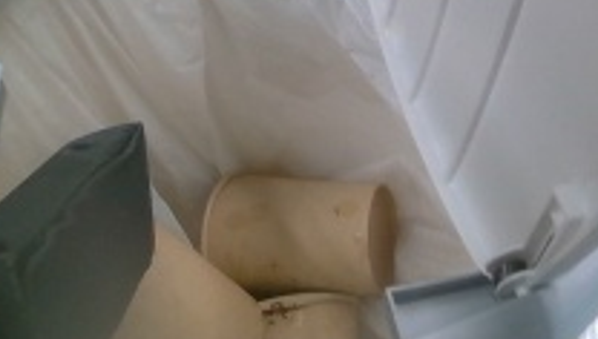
<question>What's the depth of the surface at (389, 119) in this frame? I need it in millimeters.</question>
<answer>287 mm</answer>
<question>depth of the surface at (228, 248)
I need it in millimeters.</question>
<answer>309 mm</answer>
<question>Identify the one closer to the camera: the surface at (392, 314) or the surface at (208, 7).</question>
<answer>the surface at (392, 314)</answer>
<question>How far from the camera would you say the surface at (329, 326) is? I need it in millimeters.</question>
<answer>298 mm</answer>
